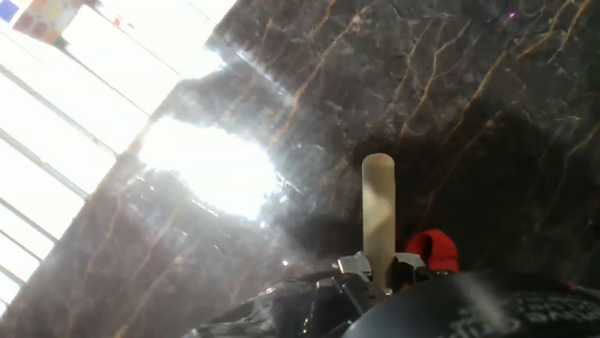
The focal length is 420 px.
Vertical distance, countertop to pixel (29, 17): 4.5 cm
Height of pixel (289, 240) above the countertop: 0.0 cm
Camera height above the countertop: 36.9 cm
